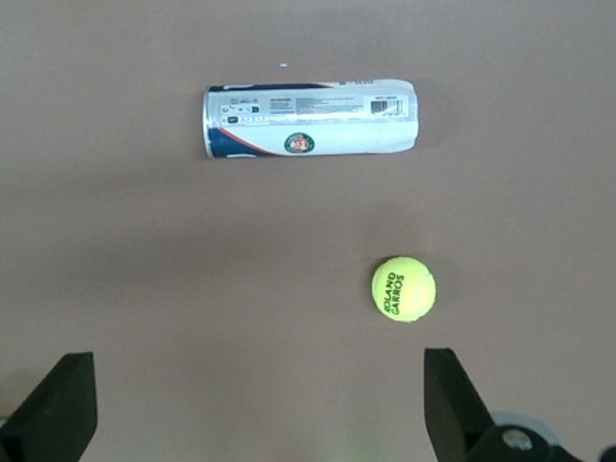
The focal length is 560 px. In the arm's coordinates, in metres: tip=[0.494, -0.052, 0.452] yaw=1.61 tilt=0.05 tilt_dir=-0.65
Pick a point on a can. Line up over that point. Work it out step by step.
Can: at (309, 120)
Where the gripper would land: (295, 153)
Gap right in the image ≈ 0.013 m
Gap up in the image ≈ 0.034 m
Image right, in the arm's axes = (cos(yaw), sin(yaw)) = (cos(1.61), sin(1.61)) = (-0.039, 0.999)
Image up, in the arm's axes = (-sin(yaw), cos(yaw)) = (-0.999, -0.039)
Move = gap right × image right + gap up × image up = 0.013 × (-0.039, 0.999) + 0.034 × (-0.999, -0.039) = (-0.034, 0.012) m
Target = tip + move = (0.494, -0.052) + (-0.034, 0.012) = (0.460, -0.040) m
Distance to move = √((-0.034)² + 0.012²) = 0.036 m
Lined up already (within 0.02 m)? 0.036 ≥ 0.02, so no
